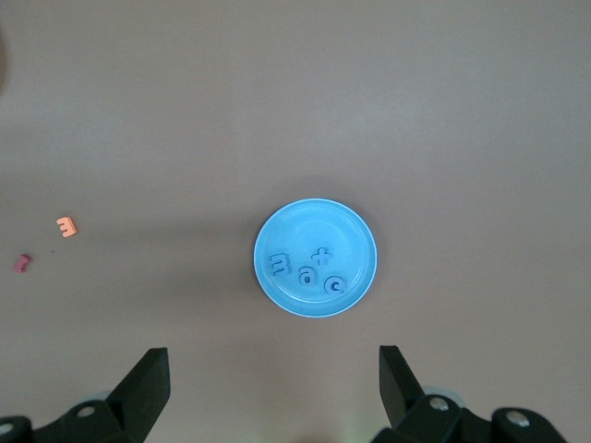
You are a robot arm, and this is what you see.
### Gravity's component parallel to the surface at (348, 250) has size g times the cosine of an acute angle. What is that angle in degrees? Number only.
84

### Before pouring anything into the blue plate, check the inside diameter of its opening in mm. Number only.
185

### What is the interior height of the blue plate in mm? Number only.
18

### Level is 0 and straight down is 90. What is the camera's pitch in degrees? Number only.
80

